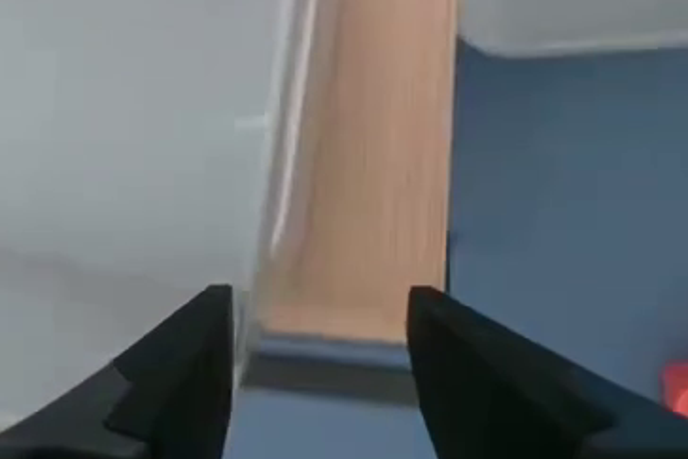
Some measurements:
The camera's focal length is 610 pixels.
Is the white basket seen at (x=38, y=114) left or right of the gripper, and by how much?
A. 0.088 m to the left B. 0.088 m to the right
A. 0.088 m to the left
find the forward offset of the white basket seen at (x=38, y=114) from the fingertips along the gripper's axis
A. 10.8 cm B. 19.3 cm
A. 10.8 cm
